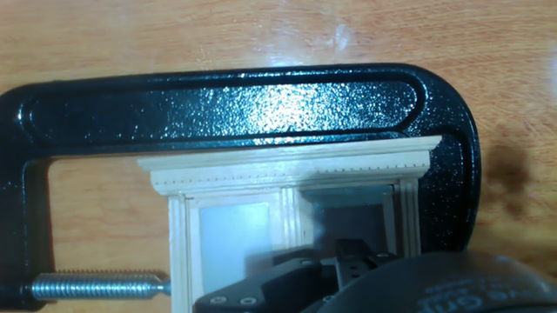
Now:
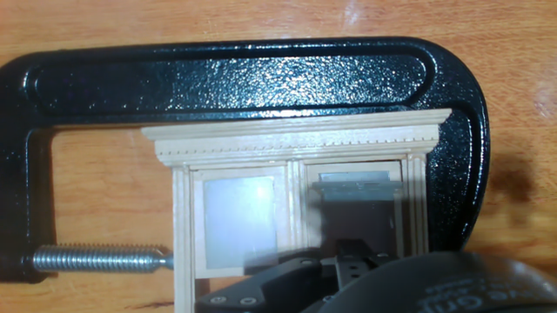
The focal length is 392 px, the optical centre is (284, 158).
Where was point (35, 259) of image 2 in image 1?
[34, 288]
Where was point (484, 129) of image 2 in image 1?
[474, 154]
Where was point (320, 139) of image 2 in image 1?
[314, 167]
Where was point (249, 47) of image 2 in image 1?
[242, 75]
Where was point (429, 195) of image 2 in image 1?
[422, 218]
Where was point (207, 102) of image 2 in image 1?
[202, 130]
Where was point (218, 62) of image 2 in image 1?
[211, 90]
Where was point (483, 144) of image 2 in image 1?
[474, 168]
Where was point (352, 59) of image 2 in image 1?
[343, 86]
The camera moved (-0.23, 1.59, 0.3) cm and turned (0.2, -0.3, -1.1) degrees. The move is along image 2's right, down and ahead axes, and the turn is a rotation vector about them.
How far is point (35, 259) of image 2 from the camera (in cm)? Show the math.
In image 1: (34, 288)
Lens distortion: small
With the camera's turn undone = (34, 288) rotated by (-0.2, 0.3, 1.1) degrees = (34, 284)
Parallax in y = 284 - 259 = 25 px
Pixels from centre = 284 - 158 = 126 px
Depth = (focal length * move down - pixels from centre * move ahead) / parallax = (392 * 1.59 - 126 * 0.3) / 25 = (623.28 - 37.8) / 25 = 585.48 / 25 = 23.4 cm
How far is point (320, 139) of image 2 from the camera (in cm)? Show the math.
In image 1: (314, 167)
Lens distortion: small
With the camera's turn undone = (314, 167) rotated by (-0.2, 0.3, 1.1) degrees = (316, 169)
Parallax in y = 169 - 139 = 30 px
Pixels from centre = 169 - 158 = 11 px
Depth = (focal length * move down - pixels from centre * move ahead) / parallax = (392 * 1.59 - 11 * 0.3) / 30 = (623.28 - 3.3) / 30 = 619.98 / 30 = 20.7 cm
